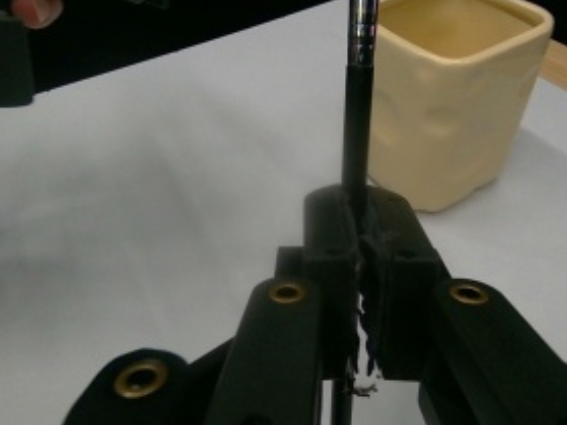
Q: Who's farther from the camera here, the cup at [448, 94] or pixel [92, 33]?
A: Pixel [92, 33].
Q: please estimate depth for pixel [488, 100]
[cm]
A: 21.8 centimetres.
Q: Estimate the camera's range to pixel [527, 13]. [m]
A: 0.224 metres.
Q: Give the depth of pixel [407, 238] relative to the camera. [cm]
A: 8.1 centimetres.
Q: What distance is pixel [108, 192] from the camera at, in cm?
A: 32.3 centimetres.
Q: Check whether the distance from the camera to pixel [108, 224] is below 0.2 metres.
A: No.
